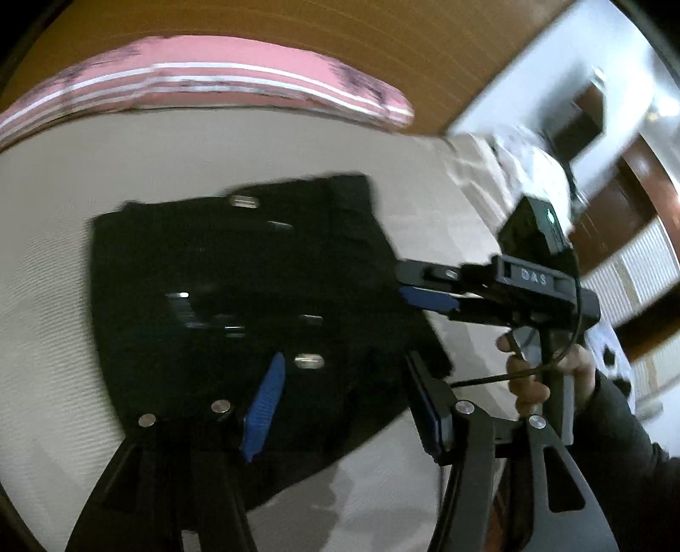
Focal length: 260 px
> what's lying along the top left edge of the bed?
a pink cloth with white stripes
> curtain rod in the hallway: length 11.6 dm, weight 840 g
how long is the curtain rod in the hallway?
11.6 dm
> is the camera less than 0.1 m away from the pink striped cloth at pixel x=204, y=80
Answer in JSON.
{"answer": false}
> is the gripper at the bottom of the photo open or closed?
it's open
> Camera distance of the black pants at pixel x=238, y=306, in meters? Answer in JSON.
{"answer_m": 0.189}
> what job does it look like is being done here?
someone seems to be folding or handling a dark garment on a bed with hand-held grippers.
